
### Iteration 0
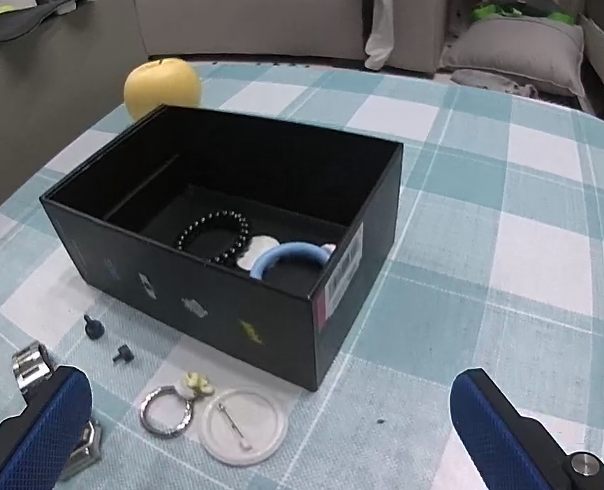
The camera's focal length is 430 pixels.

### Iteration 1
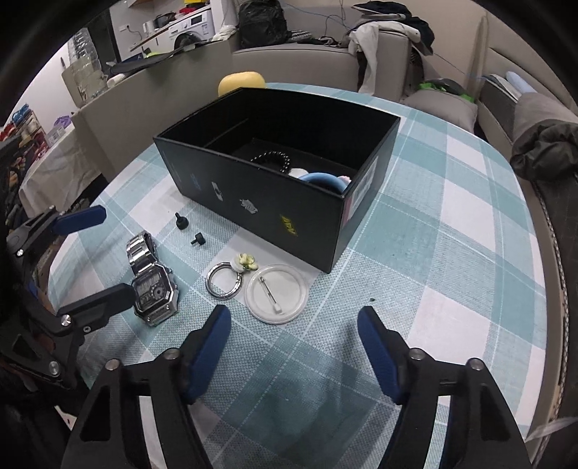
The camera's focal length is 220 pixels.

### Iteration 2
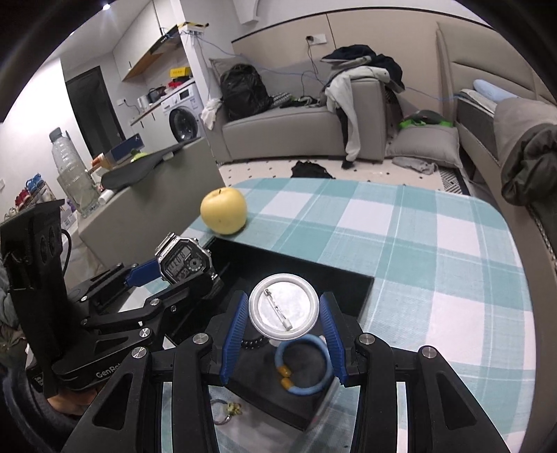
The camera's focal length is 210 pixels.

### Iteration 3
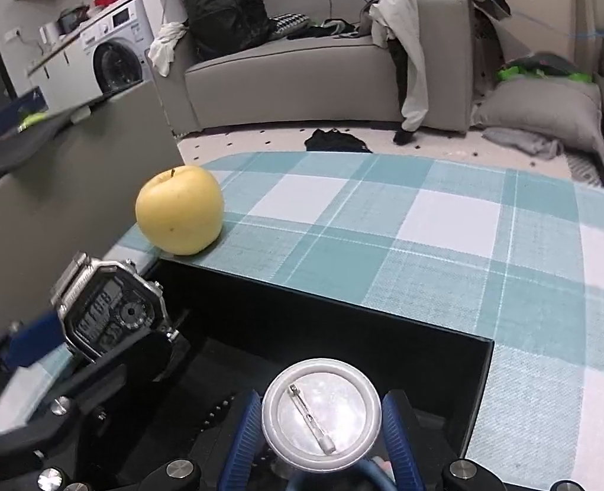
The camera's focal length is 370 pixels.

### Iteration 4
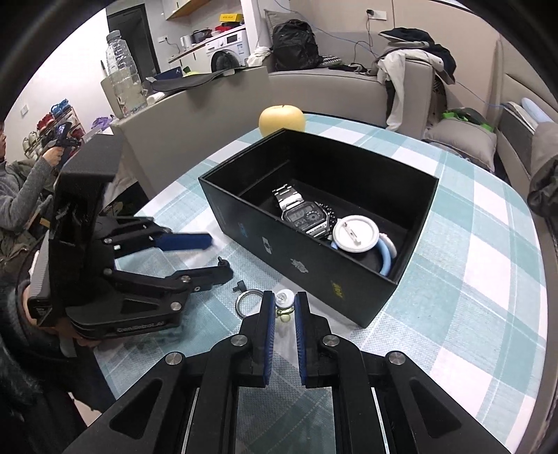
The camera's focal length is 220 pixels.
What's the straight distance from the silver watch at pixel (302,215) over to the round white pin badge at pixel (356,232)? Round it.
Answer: 5 cm
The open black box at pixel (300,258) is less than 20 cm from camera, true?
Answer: yes
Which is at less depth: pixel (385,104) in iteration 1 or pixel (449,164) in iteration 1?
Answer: pixel (449,164) in iteration 1
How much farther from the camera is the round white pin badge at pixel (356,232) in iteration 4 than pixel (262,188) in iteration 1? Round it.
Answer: 7 cm
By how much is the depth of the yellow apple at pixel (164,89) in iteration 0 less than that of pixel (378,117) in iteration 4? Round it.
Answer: 67 cm
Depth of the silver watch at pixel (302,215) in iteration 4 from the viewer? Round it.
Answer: 19 cm
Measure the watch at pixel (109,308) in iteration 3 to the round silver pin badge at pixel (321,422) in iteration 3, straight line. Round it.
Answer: 9 cm
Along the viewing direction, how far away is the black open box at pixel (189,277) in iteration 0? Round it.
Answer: 18 cm
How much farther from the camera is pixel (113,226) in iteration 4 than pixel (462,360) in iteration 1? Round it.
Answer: 5 cm
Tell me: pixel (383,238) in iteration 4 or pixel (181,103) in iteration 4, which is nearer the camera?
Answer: pixel (383,238) in iteration 4
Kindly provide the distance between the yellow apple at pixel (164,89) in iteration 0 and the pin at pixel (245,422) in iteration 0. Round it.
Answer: 30 cm
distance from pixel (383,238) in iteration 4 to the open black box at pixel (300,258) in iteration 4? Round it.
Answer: 9 cm
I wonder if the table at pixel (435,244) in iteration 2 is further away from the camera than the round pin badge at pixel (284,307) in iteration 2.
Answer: yes
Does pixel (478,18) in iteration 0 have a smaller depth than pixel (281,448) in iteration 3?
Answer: no
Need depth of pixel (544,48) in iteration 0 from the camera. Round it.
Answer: 110 cm
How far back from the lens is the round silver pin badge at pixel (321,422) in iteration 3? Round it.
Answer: 11 cm
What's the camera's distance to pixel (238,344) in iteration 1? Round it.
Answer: 13 cm
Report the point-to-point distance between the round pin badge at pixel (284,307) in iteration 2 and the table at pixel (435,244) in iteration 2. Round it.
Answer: 23 cm
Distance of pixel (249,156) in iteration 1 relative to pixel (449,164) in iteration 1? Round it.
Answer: 25 cm
